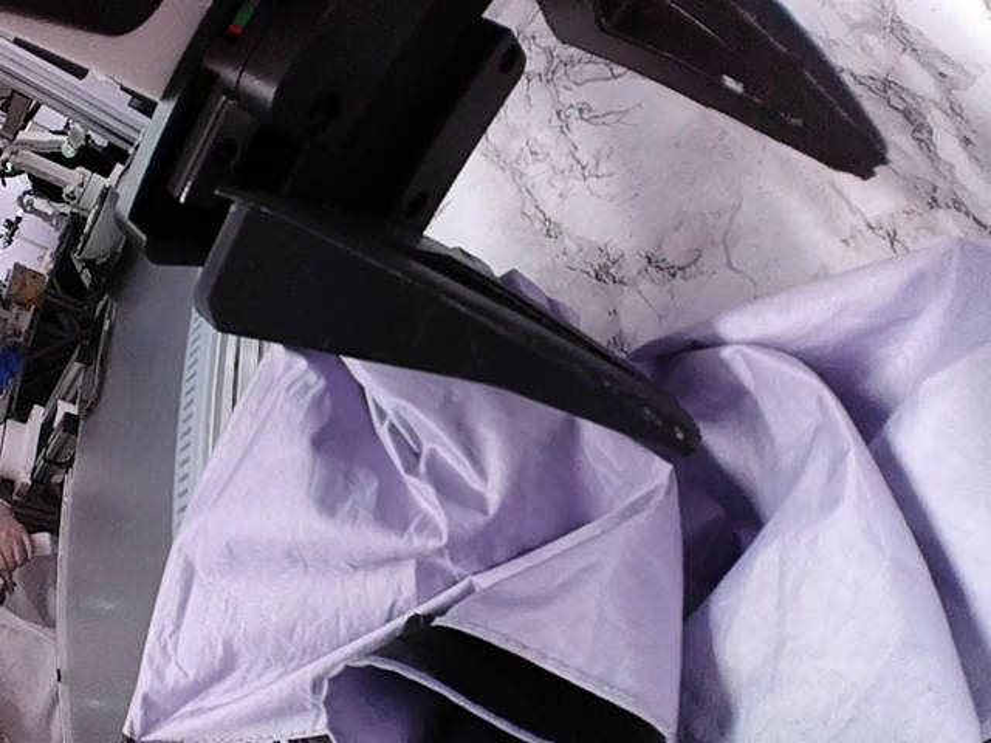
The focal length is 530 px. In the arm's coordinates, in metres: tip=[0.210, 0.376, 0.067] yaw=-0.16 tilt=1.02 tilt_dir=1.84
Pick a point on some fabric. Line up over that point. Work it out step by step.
Fabric: pixel (776, 587)
Going straight down, the gripper lands at: (602, 621)
Offset right in the picture ≈ 0.052 m
Offset up in the picture ≈ 0.005 m
Picture right, in the arm's axes = (cos(yaw), sin(yaw)) = (cos(-0.16), sin(-0.16)) = (0.987, -0.159)
Picture up, in the arm's axes = (-sin(yaw), cos(yaw)) = (0.159, 0.987)
Move = offset right * picture right + offset up * picture up = 0.052 * (0.987, -0.159) + 0.005 * (0.159, 0.987) = (0.052, -0.003) m
New position = tip + move = (0.210, 0.376) + (0.052, -0.003) = (0.262, 0.373) m
Distance to move = sqrt(0.052^2 + (-0.003)^2) = 0.052 m
Lined up already (within 0.02 m)? 0.052 >= 0.02, so no
